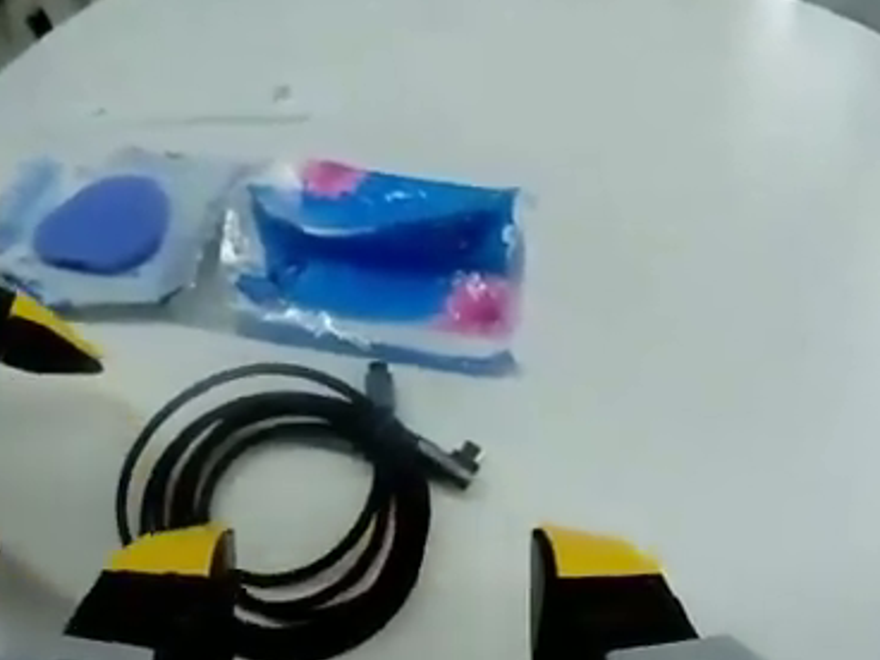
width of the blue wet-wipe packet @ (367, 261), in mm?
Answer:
137
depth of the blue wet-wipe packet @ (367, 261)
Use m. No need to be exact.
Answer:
0.23
